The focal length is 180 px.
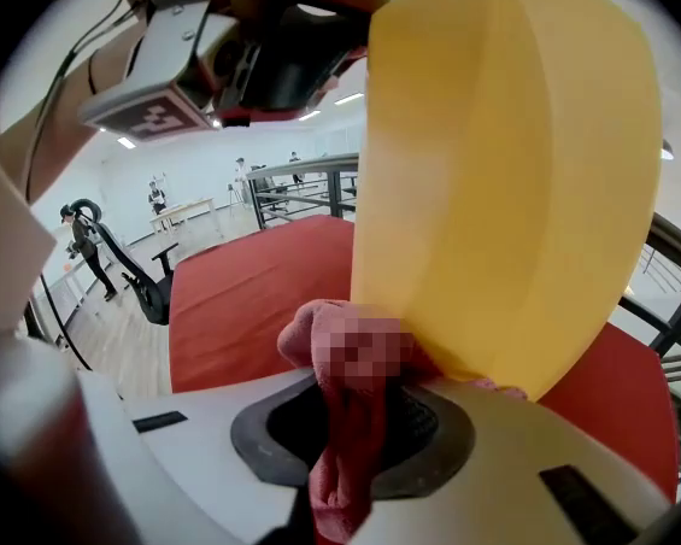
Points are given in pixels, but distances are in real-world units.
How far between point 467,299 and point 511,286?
0.017 m

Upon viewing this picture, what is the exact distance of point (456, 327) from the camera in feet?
0.209

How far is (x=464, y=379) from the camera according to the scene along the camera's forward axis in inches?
2.62

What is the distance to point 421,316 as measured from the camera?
0.241 feet

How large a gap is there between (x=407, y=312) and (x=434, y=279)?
0.021m

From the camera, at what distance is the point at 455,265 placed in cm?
5.8

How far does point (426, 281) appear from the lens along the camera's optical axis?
67mm

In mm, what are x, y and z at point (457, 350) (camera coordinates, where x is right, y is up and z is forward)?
(51, -35, 67)

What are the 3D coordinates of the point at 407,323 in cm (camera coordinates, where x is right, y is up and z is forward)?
(3.1, -2.4, 7.8)

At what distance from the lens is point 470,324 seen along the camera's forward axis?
2.34 inches

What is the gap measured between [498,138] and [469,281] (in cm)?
5.0

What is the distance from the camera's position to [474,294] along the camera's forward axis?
56mm

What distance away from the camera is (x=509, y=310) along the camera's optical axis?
49 mm
